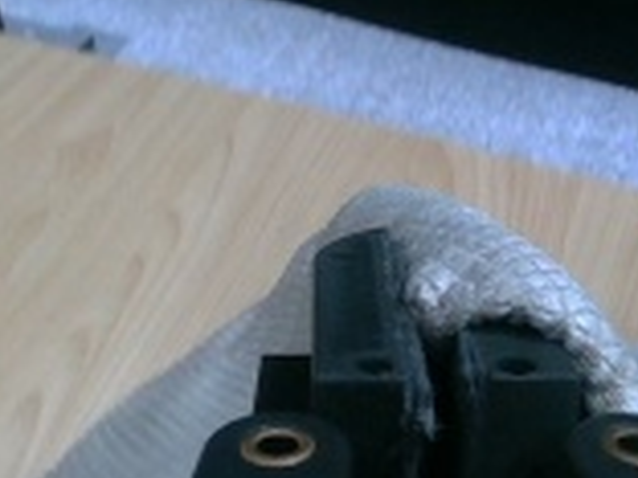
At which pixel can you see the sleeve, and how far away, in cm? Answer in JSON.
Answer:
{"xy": [500, 288], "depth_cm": 9.6}

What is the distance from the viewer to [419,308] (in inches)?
3.80

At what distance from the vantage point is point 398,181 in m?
0.44

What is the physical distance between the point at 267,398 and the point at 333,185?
351 mm

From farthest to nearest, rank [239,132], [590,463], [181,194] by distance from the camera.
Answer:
[239,132] → [181,194] → [590,463]

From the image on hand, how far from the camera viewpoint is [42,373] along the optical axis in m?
0.36

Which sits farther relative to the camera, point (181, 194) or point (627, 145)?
point (627, 145)

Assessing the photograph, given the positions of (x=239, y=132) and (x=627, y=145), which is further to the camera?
(x=627, y=145)

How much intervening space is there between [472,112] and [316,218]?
966 millimetres

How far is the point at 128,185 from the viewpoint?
1.448 feet

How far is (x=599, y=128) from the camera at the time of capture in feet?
4.33

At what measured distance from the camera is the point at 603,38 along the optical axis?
47.36 inches

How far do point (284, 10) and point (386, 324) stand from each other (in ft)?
4.92

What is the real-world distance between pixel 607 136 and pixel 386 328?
1.29 m

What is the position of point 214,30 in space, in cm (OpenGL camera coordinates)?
(-17.3, 34.5, -149.4)

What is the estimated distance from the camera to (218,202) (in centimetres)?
43.3

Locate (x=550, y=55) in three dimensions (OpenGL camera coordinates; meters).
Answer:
(0.323, 0.256, -1.251)

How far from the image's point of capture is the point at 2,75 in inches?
19.95
